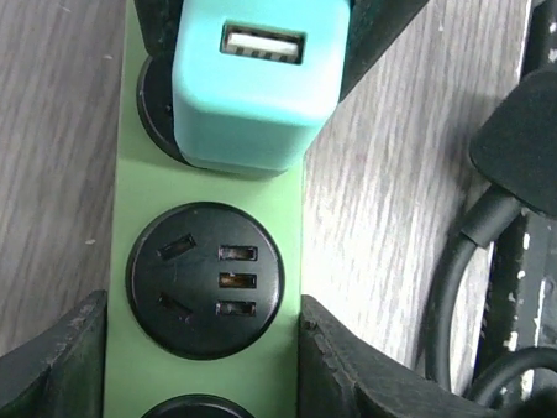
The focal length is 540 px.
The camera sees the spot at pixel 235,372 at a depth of 121 mm.
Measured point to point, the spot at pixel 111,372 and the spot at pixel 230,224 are 44 mm apart.
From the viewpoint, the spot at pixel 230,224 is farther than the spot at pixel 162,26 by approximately 28 mm.
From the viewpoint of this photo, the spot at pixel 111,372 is 118 mm away.
